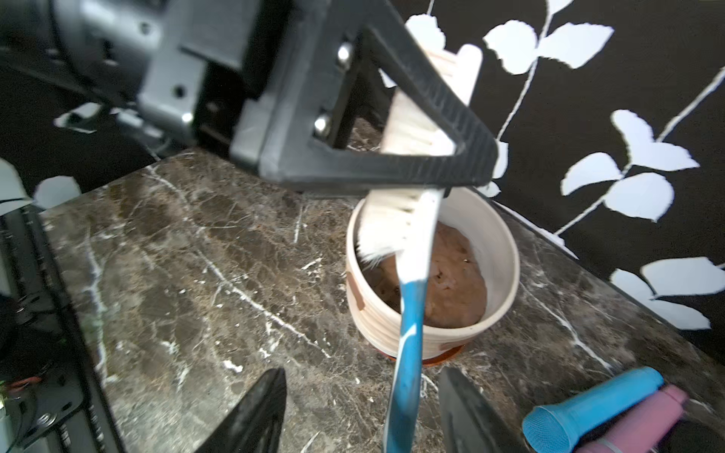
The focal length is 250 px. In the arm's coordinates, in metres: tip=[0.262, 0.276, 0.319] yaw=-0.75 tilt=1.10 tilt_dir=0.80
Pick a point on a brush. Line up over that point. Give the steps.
Brush: at (410, 333)
Where the gripper would land: (346, 419)
Error right in the picture ≈ 0.020 m
Error up in the picture ≈ 0.015 m
Picture right, in the arm's axes = (cos(yaw), sin(yaw)) = (cos(-0.75), sin(-0.75)) = (0.732, -0.682)
Picture up, in the arm's axes = (-sin(yaw), cos(yaw)) = (0.682, 0.732)
Move = error right · picture right + error up · picture up = 0.020 · (0.732, -0.682) + 0.015 · (0.682, 0.732) = (0.025, -0.003) m
Target = tip + move = (0.262, 0.276) + (0.025, -0.003) = (0.287, 0.273) m
Length of the move = √(0.025² + (-0.003)²) = 0.025 m
Lined up to begin with (within 0.02 m)? 0.025 ≥ 0.02, so no
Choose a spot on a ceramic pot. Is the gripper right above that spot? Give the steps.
Ceramic pot: at (506, 251)
Where the gripper would land: (346, 419)
Error right in the picture ≈ 0.185 m
Error up in the picture ≈ 0.153 m
Picture right, in the arm's axes = (cos(yaw), sin(yaw)) = (cos(-0.75), sin(-0.75)) = (0.732, -0.682)
Picture up, in the arm's axes = (-sin(yaw), cos(yaw)) = (0.682, 0.732)
Move = error right · picture right + error up · picture up = 0.185 · (0.732, -0.682) + 0.153 · (0.682, 0.732) = (0.240, -0.014) m
Target = tip + move = (0.262, 0.276) + (0.240, -0.014) = (0.502, 0.262) m
Length of the move = √(0.240² + (-0.014)²) = 0.240 m
Lined up (within 0.02 m)? 0.240 ≥ 0.02, so no
